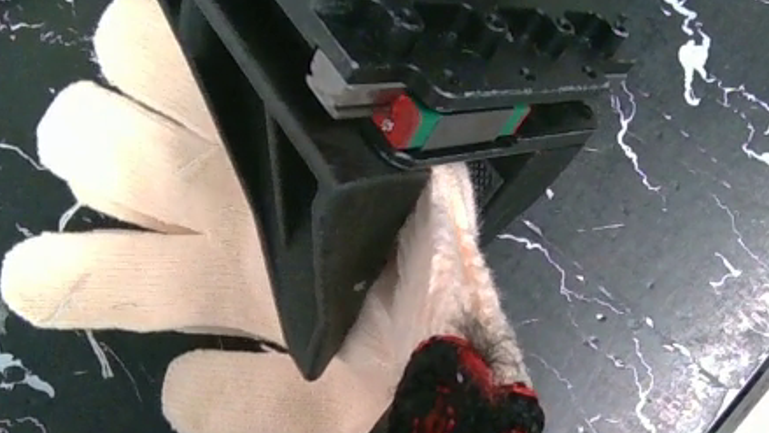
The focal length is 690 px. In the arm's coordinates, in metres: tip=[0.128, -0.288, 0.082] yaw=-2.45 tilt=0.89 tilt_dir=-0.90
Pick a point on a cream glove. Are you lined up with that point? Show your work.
Cream glove: pixel (139, 153)
Going straight down, the gripper lands at: (454, 404)
Gap right in the picture ~ -0.096 m
Gap up in the picture ~ 0.071 m
Picture right, in the arm's axes = (cos(yaw), sin(yaw)) = (cos(-2.45), sin(-2.45)) = (-0.770, -0.638)
Picture up, in the arm's axes = (-sin(yaw), cos(yaw)) = (0.638, -0.770)
Move = gap right * picture right + gap up * picture up = -0.096 * (-0.770, -0.638) + 0.071 * (0.638, -0.770) = (0.119, 0.007) m
New position = tip + move = (0.128, -0.288) + (0.119, 0.007) = (0.247, -0.281) m
Length of the move = sqrt(0.119**2 + 0.007**2) = 0.119 m
Lined up (within 0.02 m)? 0.119 >= 0.02, so no
